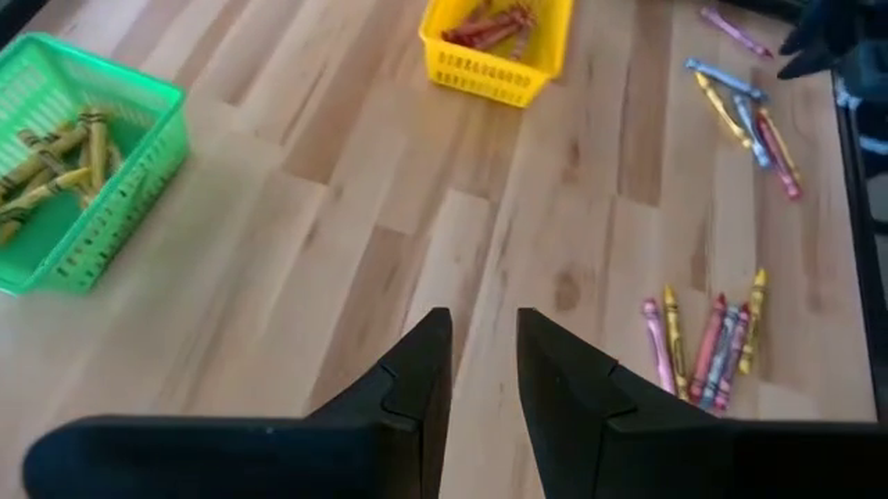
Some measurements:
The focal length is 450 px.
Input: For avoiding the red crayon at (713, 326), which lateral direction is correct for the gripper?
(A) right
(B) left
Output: (B) left
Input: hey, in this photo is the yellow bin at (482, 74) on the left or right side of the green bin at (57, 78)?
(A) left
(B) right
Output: (B) right
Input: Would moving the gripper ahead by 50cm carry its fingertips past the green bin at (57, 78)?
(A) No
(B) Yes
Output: (B) Yes
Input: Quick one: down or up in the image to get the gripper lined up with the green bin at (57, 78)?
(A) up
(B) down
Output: (A) up
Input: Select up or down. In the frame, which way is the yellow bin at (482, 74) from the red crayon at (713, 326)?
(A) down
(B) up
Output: (B) up
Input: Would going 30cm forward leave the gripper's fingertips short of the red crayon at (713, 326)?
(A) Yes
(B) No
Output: (B) No
